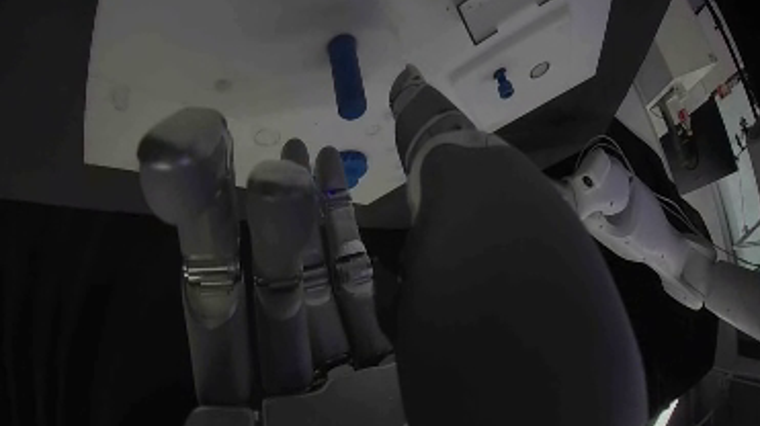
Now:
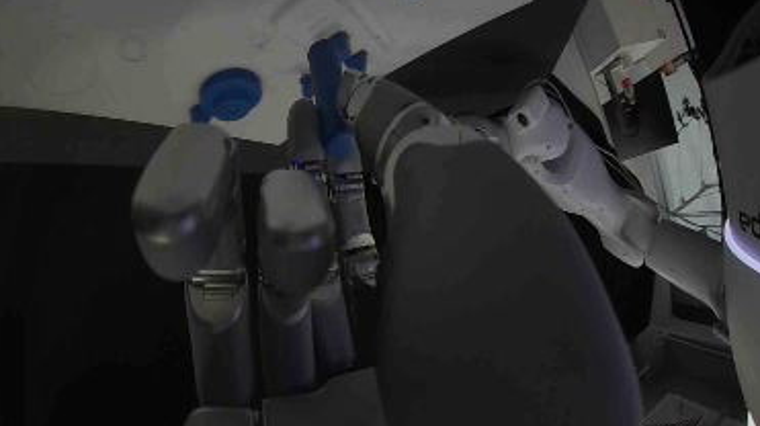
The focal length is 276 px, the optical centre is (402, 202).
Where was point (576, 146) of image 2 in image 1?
[636, 198]
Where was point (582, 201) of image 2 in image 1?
[644, 250]
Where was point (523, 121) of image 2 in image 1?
[588, 183]
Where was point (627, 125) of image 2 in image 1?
[686, 157]
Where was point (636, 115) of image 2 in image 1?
[694, 145]
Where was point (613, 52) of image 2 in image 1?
[667, 84]
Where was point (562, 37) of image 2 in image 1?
[620, 95]
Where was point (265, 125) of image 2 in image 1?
[360, 190]
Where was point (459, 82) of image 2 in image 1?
[528, 144]
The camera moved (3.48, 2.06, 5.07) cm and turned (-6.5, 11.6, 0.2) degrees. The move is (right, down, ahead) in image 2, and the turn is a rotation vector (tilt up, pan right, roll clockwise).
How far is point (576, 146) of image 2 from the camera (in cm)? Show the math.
Same point in image 1: (636, 198)
Lens distortion: too large to triangulate
Estimated depth ~ 40.0 cm
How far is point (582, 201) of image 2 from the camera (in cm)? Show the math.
Same point in image 1: (644, 250)
Lens distortion: too large to triangulate
Estimated depth ~ 42.5 cm
